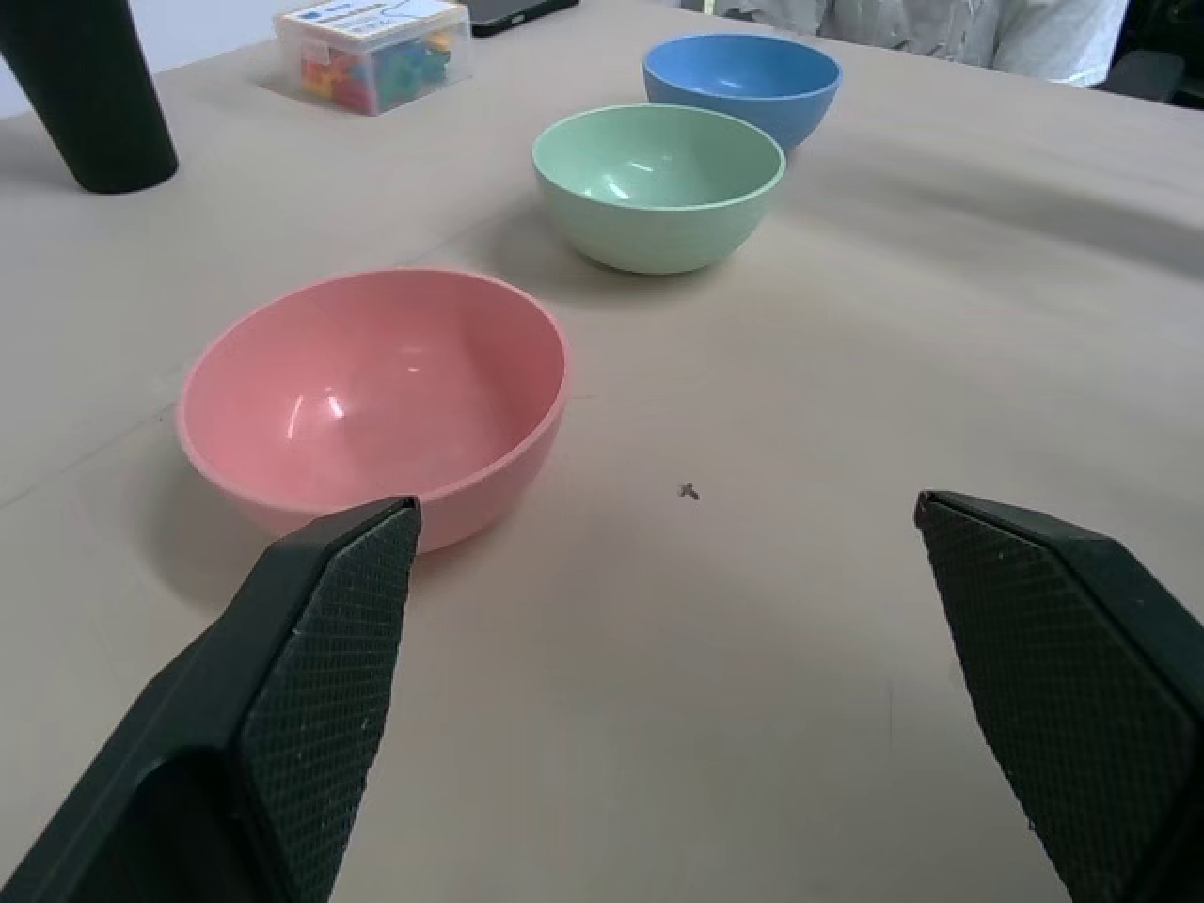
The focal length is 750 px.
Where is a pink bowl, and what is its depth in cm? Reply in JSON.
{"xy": [377, 401], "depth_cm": 32.3}
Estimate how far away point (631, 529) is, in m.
0.28
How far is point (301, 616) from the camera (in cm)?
6.7
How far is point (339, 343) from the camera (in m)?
0.32
